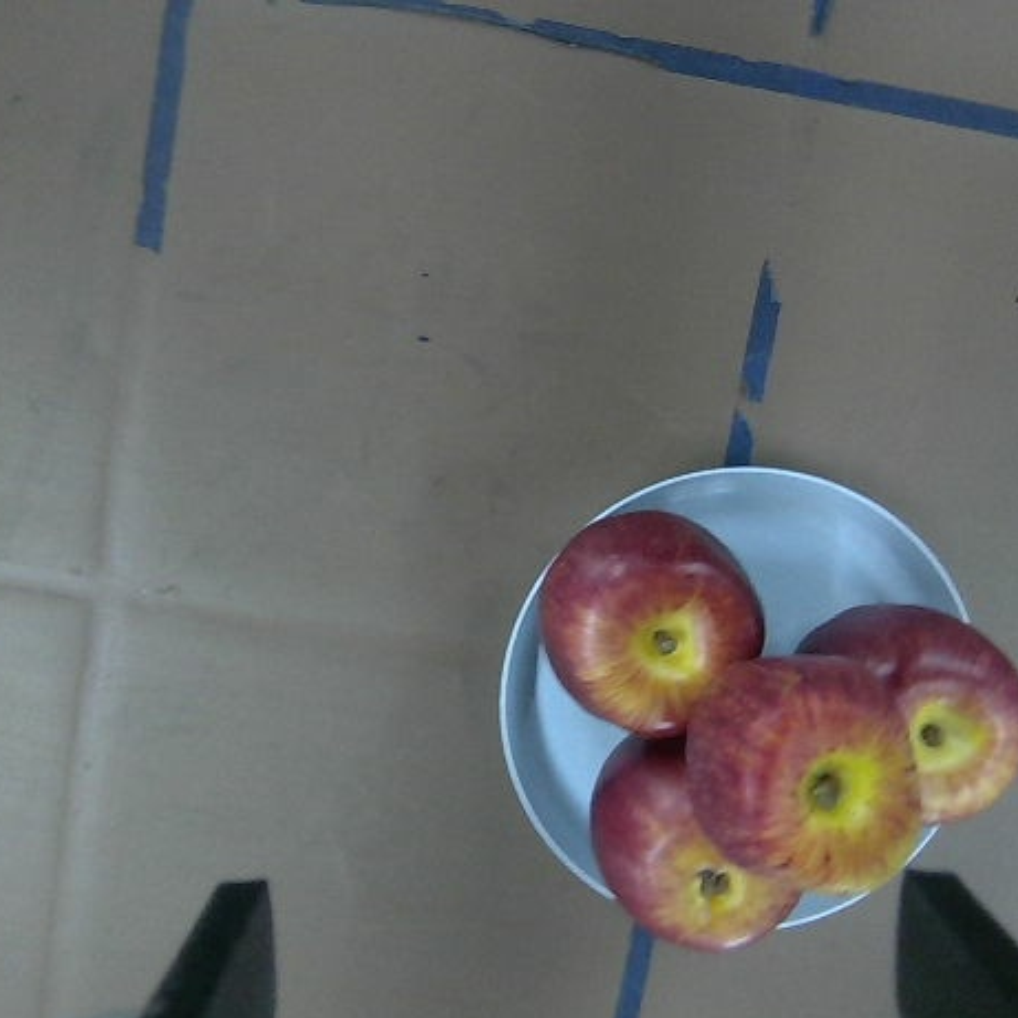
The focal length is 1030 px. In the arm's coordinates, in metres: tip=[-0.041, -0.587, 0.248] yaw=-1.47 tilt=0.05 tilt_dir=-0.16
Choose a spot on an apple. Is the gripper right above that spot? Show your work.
Apple: pixel (648, 606)
Spot straight below the gripper: (532, 650)
Gap right in the picture: about 0.036 m
Gap up in the picture: about 0.025 m
Picture right, in the arm's axes = (cos(yaw), sin(yaw)) = (cos(-1.47), sin(-1.47)) = (0.101, -0.995)
Picture up, in the arm's axes = (-sin(yaw), cos(yaw)) = (0.995, 0.101)
Move = gap right * picture right + gap up * picture up = 0.036 * (0.101, -0.995) + 0.025 * (0.995, 0.101) = (0.029, -0.033) m
New position = tip + move = (-0.041, -0.587) + (0.029, -0.033) = (-0.012, -0.620) m
Distance to move = sqrt(0.029^2 + (-0.033)^2) = 0.044 m
Lined up (within 0.02 m)? 0.044 >= 0.02, so no
